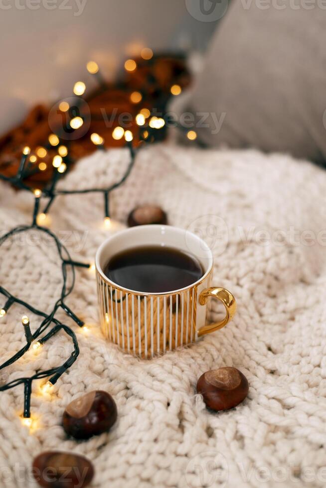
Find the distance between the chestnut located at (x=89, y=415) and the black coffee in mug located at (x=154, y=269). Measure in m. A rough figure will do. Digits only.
0.13
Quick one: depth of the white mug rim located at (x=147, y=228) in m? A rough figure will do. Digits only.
0.56
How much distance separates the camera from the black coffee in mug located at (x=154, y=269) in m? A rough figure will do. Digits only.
0.54
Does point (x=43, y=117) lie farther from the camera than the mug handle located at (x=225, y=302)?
Yes
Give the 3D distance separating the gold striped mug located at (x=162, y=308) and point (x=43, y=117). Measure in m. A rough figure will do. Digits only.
0.31
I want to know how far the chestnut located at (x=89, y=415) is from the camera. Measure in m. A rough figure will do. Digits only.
0.46
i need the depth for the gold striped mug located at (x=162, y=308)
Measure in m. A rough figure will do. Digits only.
0.50
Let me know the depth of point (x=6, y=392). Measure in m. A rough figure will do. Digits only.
0.49
